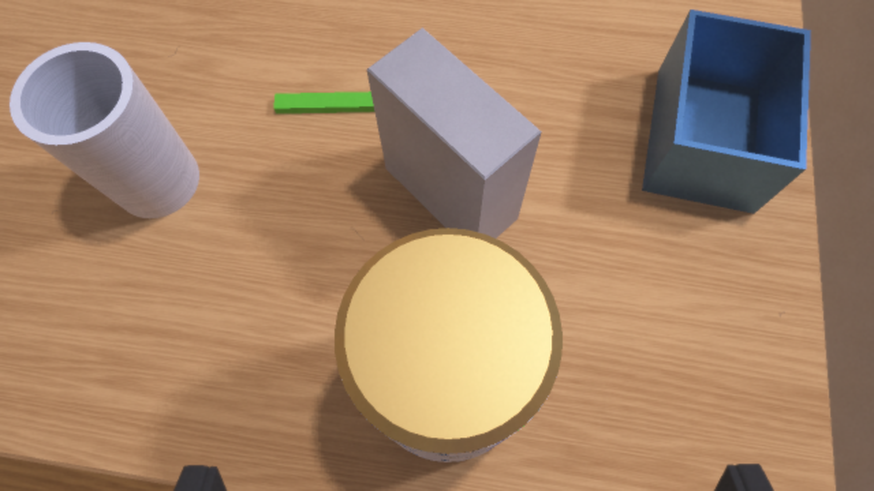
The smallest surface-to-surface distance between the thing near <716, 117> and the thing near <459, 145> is 70 mm.
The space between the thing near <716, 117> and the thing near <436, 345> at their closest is 110 mm.
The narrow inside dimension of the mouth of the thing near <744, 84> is 54 mm.
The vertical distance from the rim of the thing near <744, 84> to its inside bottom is 47 mm.
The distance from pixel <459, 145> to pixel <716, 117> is 183 mm.
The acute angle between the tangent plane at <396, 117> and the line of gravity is 0°.
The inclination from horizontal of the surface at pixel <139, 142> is 88°.
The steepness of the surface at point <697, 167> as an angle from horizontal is 90°.
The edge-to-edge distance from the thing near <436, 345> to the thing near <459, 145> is 29 mm.
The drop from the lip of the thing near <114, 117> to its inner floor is 81 mm.
